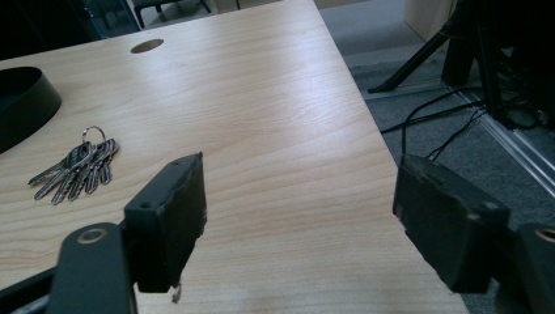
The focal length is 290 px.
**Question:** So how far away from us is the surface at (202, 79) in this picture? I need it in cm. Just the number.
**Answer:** 29.5

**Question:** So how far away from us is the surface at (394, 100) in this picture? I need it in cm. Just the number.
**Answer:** 130.6

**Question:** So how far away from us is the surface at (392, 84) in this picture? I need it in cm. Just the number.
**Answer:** 131.6

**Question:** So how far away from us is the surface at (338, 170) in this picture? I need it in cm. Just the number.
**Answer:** 16.7

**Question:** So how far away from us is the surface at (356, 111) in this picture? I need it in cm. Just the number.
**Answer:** 20.7

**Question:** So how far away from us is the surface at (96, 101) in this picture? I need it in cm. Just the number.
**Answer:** 30.0

